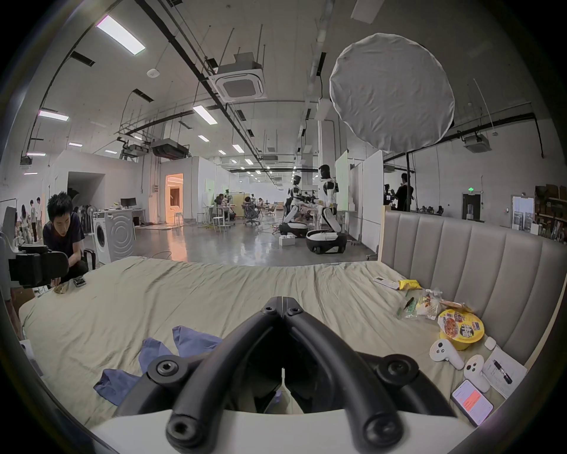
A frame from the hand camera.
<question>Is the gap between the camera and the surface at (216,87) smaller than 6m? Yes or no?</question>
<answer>Yes</answer>
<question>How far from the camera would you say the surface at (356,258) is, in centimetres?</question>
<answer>Roughly 255.7cm</answer>
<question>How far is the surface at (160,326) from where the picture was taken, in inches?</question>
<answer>Roughly 15.4in</answer>
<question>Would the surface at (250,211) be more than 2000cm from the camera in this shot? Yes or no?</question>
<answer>No</answer>
